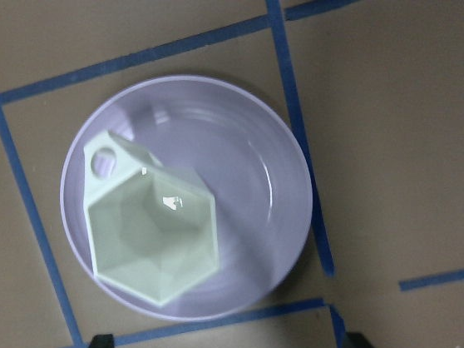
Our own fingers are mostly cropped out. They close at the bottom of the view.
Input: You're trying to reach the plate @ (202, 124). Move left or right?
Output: Left.
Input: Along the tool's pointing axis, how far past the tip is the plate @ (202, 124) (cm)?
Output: Roughly 16.0 cm ahead of the tips.
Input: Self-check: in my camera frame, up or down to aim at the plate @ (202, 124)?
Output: Go up.
